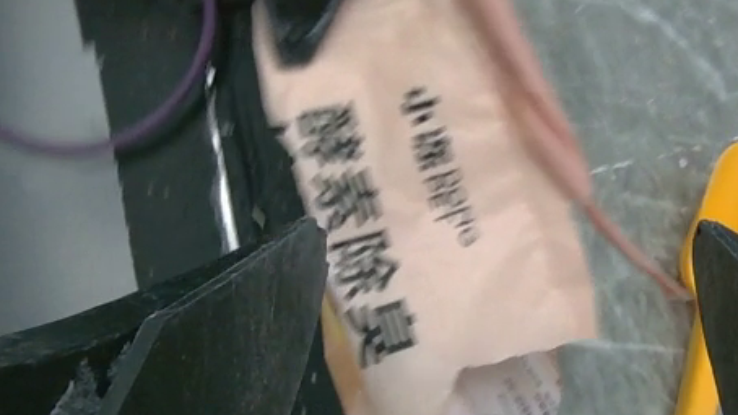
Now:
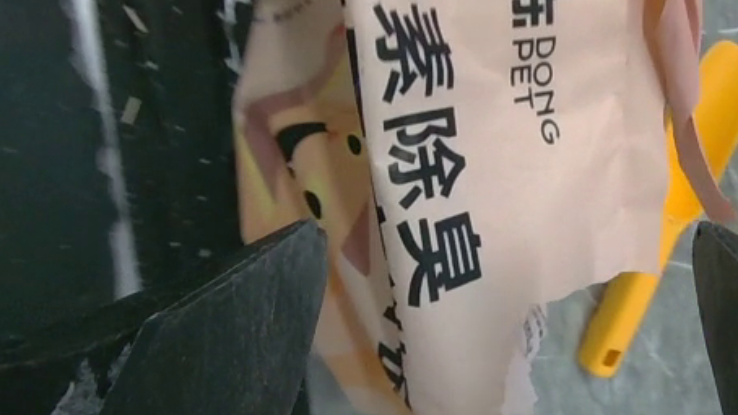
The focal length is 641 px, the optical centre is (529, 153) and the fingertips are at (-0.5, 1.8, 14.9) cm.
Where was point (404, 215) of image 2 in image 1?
[348, 305]
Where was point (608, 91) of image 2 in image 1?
[515, 200]
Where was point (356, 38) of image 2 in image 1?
[303, 199]
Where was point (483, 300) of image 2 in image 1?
[419, 361]
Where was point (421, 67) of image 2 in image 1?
[350, 209]
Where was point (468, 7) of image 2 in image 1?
[384, 165]
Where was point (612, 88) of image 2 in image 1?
[517, 197]
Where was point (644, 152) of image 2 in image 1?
[560, 241]
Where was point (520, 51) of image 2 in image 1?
[430, 186]
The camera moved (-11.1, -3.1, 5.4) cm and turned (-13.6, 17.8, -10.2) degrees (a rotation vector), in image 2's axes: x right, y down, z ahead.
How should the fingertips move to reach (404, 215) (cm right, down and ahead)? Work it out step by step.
Match in image 1: (348, 305)
Lens distortion: small
With the camera's turn undone = (348, 305) rotated by (13.6, -17.8, 10.2) degrees = (97, 103)
Parallax in x = 97 − 404 = -307 px
Pixels from centre = 97 − 529 = -432 px
Depth = (focal length × move right − pixels from centre × move ahead) ÷ parallax = (641 × (-11.1) − (-432) × 5.4) ÷ (-307) = (-7115.1 − (-2332.8)) ÷ (-307) = -4782.3 ÷ (-307) = 15.6 cm
Right of the camera = (x − centre x) × depth ÷ focal length = (404 − 529) × 15.6 ÷ 641 = -3.0 cm
Down from the camera = (y − centre y) × depth ÷ focal length = (215 − 153) × 15.6 ÷ 641 = 1.5 cm
Offset = (right, down, depth) − fingertips = (-3.0, 1.5, 15.6) − (-0.5, 1.8, 14.9) = (-2.5, -0.3, 0.7) cm
Between the fingers? maybe
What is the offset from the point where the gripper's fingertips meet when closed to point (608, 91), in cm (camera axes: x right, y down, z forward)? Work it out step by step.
Match in image 1: (515, 200)
Lens distortion: small
With the camera's turn undone = (515, 200) rotated by (13.6, -17.8, 10.2) degrees = (312, 22)
Parallax in x = 312 − 608 = -296 px
Pixels from centre = 312 − 529 = -217 px
Depth = (focal length × move right − pixels from centre × move ahead) ÷ parallax = (641 × (-11.1) − (-217) × 5.4) ÷ (-296) = (-7115.1 − (-1171.8)) ÷ (-296) = -5943.3 ÷ (-296) = 20.1 cm
Right of the camera = (x − centre x) × depth ÷ focal length = (608 − 529) × 20.1 ÷ 641 = 2.5 cm
Down from the camera = (y − centre y) × depth ÷ focal length = (91 − 153) × 20.1 ÷ 641 = -1.9 cm
Offset = (right, down, depth) − fingertips = (2.5, -1.9, 20.1) − (-0.5, 1.8, 14.9) = (3.0, -3.7, 5.2) cm
Between the fingers? no
